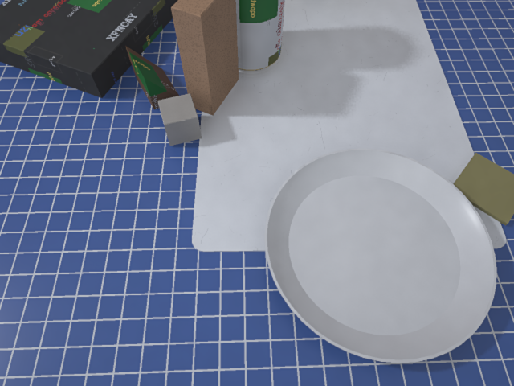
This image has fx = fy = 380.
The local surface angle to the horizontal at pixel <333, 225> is 0°.
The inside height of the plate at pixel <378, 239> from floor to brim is 14 mm.
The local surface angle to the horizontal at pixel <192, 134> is 90°.
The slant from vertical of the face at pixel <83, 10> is 90°.
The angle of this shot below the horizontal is 59°.
